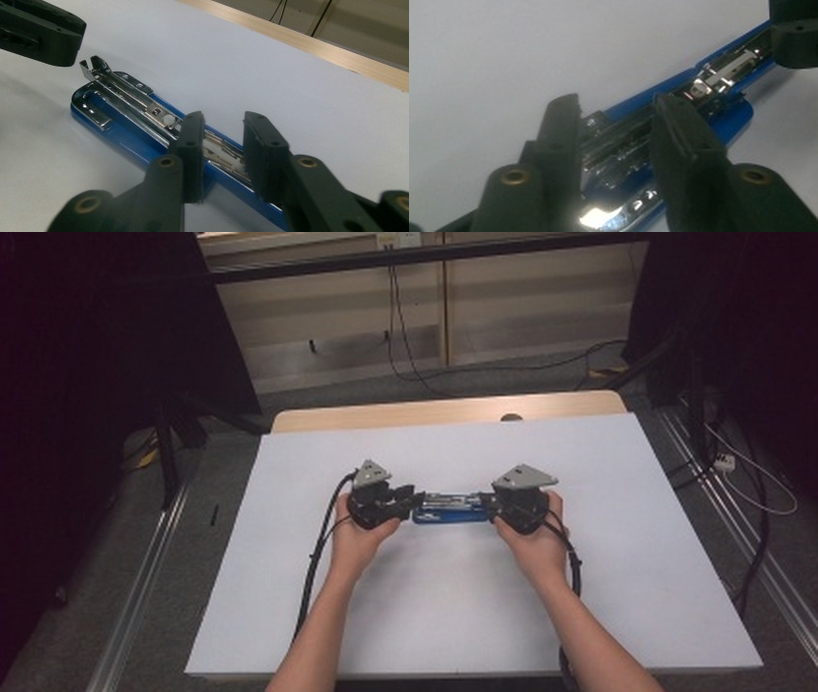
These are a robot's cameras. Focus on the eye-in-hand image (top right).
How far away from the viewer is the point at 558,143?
80mm

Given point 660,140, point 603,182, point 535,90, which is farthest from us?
point 535,90

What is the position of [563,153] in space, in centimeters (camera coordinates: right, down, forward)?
(-1.2, 0.8, 7.7)

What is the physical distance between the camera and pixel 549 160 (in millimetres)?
76

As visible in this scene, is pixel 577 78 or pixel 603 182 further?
pixel 577 78

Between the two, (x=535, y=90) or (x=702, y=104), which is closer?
(x=702, y=104)

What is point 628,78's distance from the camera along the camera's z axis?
217 mm

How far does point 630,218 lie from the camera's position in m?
0.14

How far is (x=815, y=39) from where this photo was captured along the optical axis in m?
0.16

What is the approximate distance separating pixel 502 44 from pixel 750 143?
162 millimetres

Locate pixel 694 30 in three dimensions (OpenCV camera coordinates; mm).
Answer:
(63, -67, 272)

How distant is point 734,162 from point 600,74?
0.09m

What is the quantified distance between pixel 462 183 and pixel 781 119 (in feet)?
0.62

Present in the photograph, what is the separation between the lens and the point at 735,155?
0.633 ft

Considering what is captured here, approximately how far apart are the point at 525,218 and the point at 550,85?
14.5cm

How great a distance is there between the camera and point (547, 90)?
0.642 feet

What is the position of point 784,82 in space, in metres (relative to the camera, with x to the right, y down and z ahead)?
(0.119, -0.024, 0.249)

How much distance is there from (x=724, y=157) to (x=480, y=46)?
178 millimetres

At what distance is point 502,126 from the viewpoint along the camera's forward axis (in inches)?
6.76

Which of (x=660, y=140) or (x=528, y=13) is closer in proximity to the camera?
(x=660, y=140)

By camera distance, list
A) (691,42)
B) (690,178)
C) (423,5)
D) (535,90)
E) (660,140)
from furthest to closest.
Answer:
(691,42) → (423,5) → (535,90) → (660,140) → (690,178)

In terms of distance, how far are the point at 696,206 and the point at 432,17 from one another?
21.4 cm

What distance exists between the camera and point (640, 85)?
21.6 centimetres
